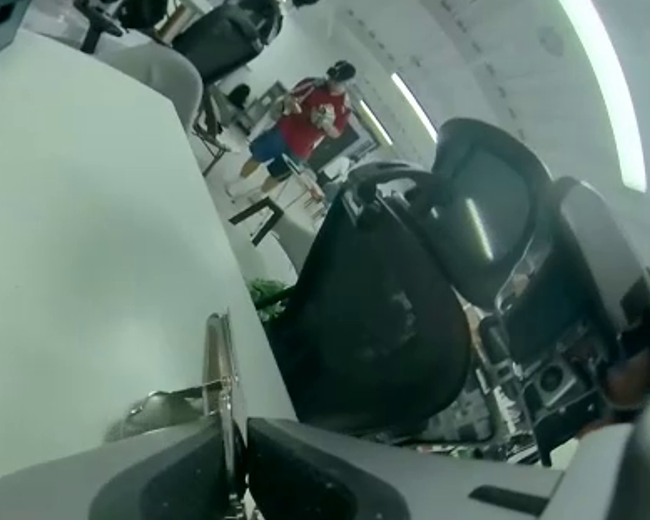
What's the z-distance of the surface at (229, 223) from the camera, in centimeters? 96 centimeters.
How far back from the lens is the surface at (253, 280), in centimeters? 85 centimeters.
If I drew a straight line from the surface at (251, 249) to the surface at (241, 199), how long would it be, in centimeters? 159 centimeters.
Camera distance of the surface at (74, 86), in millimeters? 159 millimeters.
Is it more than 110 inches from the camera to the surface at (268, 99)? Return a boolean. True
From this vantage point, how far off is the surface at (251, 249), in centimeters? 99 centimeters.
